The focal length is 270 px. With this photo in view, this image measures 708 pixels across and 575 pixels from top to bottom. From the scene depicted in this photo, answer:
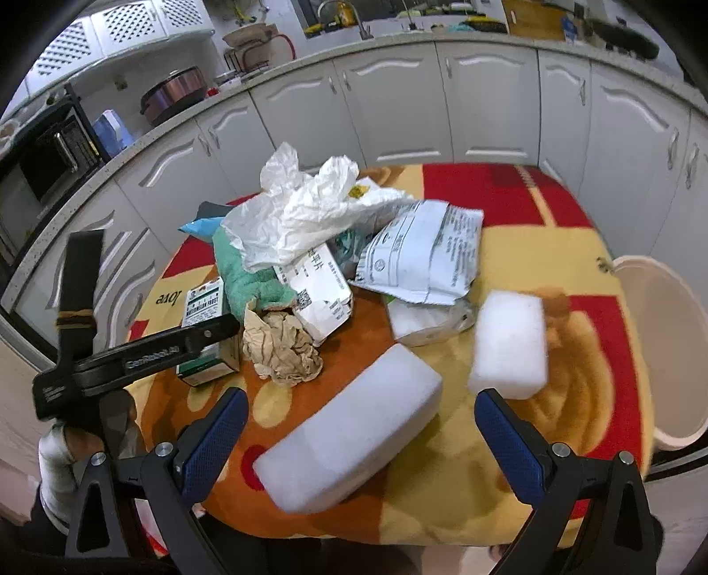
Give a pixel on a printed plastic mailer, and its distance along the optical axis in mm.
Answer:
(425, 252), 164 mm

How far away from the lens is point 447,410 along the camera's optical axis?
148 millimetres

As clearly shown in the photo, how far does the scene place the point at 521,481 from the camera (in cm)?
6.3

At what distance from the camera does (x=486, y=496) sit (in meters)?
0.112

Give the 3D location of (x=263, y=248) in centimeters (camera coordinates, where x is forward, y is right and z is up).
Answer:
(17.2, -6.2, 4.5)

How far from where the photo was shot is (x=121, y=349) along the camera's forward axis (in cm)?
11.0

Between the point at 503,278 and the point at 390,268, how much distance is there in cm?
9.3

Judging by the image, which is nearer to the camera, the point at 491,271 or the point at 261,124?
the point at 491,271

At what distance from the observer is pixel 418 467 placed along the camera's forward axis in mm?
133

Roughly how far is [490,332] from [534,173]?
0.280m

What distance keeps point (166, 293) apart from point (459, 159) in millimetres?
1361

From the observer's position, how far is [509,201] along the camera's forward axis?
237 millimetres

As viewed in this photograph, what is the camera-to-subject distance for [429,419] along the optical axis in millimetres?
132

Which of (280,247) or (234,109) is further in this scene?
(234,109)

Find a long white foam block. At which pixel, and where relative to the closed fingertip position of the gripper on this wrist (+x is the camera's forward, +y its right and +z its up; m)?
(350, 429), offset (-0.028, -0.003, -0.009)

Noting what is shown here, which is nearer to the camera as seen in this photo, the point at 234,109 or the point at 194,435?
the point at 194,435

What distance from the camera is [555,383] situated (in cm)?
13.4

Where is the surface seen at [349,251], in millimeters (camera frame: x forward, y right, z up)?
(203, -5, 48)

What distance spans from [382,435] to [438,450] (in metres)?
0.059

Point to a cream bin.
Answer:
(664, 350)
